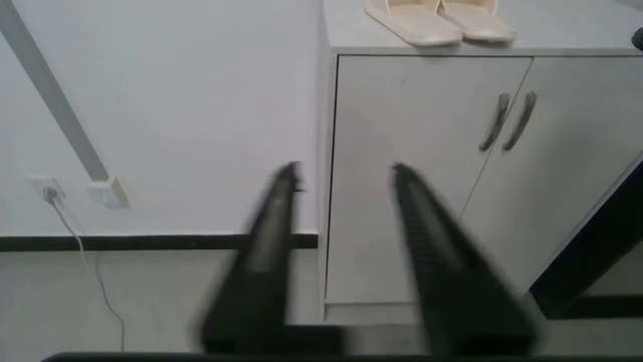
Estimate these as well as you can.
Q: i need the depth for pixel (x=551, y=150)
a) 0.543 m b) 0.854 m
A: a
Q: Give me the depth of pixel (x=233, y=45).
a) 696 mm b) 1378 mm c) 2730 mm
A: a
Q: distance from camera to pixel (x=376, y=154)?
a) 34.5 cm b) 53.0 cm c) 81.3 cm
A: b
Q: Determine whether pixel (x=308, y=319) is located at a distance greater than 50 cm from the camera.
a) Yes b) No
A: a
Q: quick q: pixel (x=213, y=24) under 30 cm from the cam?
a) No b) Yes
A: a
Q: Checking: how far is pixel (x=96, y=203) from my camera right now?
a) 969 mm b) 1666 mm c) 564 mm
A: a
